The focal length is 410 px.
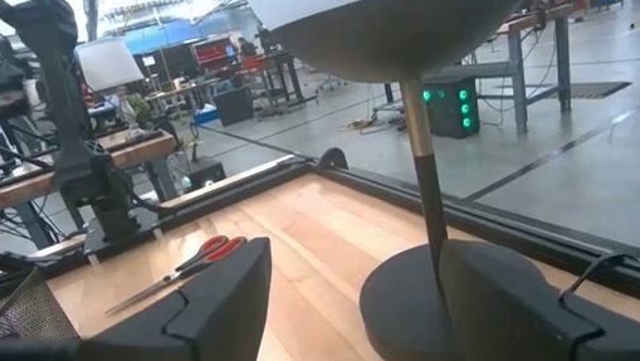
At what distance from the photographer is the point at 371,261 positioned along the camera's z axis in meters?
0.474

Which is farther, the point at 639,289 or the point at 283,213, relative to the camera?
the point at 283,213

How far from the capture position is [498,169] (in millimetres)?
2721

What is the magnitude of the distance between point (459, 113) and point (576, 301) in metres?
3.584

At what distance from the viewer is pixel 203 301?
0.069m

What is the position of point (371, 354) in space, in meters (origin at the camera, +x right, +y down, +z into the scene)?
(0.043, 0.145, 0.336)

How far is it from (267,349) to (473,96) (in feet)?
11.273

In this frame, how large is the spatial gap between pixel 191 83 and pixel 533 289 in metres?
5.283

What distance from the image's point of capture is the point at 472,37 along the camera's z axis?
23.9 centimetres

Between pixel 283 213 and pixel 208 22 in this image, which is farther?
pixel 208 22

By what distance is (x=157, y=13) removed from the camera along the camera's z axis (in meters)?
4.852

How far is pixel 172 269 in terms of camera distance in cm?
58.5

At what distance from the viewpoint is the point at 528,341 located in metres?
0.072

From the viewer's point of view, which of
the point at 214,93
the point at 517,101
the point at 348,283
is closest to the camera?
the point at 348,283

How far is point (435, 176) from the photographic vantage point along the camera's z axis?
0.319 metres

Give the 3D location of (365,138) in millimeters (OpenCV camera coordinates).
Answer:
(421, -382, 3802)

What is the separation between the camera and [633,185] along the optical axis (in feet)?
6.876

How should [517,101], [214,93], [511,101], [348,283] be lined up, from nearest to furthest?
[348,283]
[517,101]
[511,101]
[214,93]

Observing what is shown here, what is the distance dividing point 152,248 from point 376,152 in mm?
2787

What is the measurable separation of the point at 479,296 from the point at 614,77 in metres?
5.014

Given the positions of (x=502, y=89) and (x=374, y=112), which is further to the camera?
(x=374, y=112)

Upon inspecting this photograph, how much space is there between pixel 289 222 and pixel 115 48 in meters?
1.651

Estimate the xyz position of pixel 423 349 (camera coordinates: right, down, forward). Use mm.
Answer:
(77, 126, 299)
